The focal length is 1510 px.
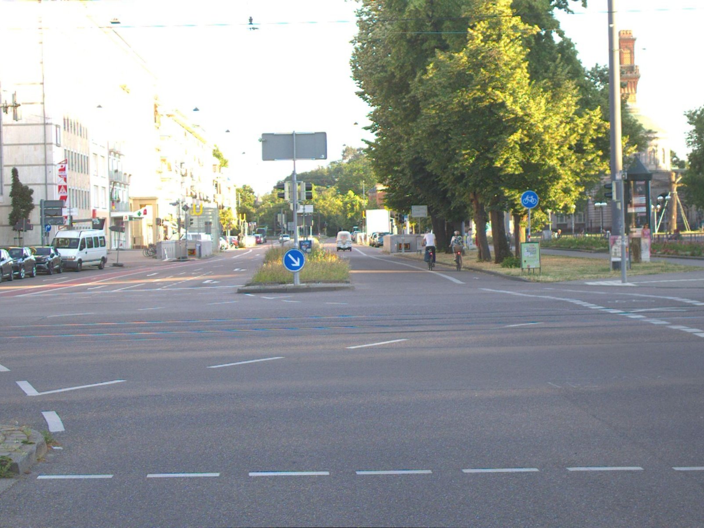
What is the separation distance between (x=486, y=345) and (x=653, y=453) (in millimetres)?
9259

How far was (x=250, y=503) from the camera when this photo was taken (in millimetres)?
8899

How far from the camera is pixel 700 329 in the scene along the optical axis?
71.2ft

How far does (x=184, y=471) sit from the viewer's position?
10130 mm

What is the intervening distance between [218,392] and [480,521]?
6.93 m

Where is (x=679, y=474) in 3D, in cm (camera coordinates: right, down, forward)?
(217, 138, 1001)

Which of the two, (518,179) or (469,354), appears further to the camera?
(518,179)

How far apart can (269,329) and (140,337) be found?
2.20m

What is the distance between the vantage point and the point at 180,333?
78.2ft

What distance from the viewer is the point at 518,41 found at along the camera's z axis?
5792 cm

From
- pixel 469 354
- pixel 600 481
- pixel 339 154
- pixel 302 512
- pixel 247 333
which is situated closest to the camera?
pixel 302 512

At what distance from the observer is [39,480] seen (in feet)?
32.2

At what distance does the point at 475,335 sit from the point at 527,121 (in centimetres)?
3652

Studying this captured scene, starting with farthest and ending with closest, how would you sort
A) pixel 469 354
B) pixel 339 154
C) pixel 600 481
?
pixel 339 154 → pixel 469 354 → pixel 600 481

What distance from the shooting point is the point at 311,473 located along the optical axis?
10206 mm

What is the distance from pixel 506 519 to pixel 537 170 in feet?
169

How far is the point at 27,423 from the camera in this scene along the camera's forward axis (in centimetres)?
1293

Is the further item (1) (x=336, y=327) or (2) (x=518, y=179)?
(2) (x=518, y=179)

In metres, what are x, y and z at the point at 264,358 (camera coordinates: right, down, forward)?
(-1.07, 1.16, 18.45)

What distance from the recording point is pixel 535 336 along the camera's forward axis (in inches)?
834

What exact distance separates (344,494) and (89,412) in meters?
4.85

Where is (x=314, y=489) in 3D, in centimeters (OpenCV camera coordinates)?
(-23, 140, 947)

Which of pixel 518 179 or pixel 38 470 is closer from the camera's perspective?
pixel 38 470
